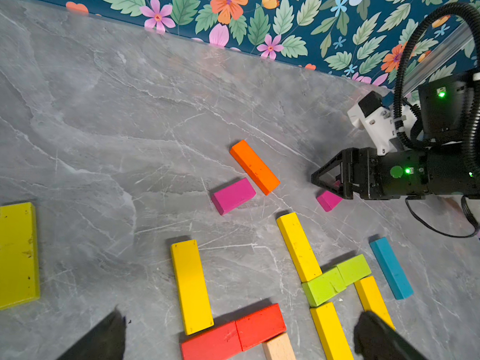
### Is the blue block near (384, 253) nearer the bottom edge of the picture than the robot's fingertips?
No

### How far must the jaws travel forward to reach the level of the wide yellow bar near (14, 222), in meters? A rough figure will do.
Roughly 0.13 meters

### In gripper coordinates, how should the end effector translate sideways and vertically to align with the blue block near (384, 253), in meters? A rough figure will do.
0.23 meters to the right, 0.18 meters down

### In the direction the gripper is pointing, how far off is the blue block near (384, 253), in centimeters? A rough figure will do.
Roughly 24 centimeters

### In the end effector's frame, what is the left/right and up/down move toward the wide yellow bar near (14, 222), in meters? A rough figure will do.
0.22 meters to the left, 0.04 meters down

